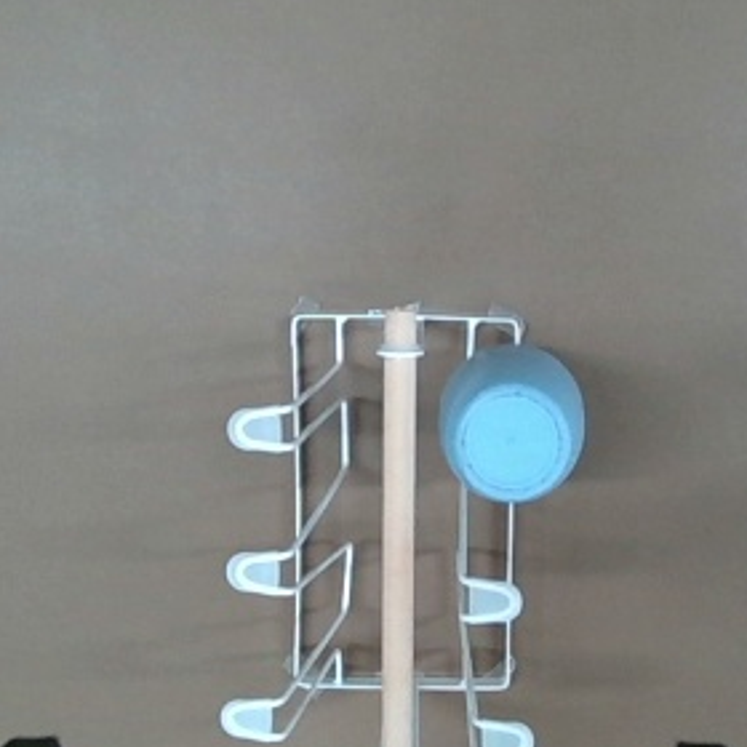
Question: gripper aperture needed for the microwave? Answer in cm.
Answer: I can't see the microwave here.

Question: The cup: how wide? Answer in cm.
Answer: Maybe 6.4 centimeters.

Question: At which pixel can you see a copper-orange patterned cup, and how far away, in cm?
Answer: I can't answer that: there isn't a copper-orange patterned cup in the photo.

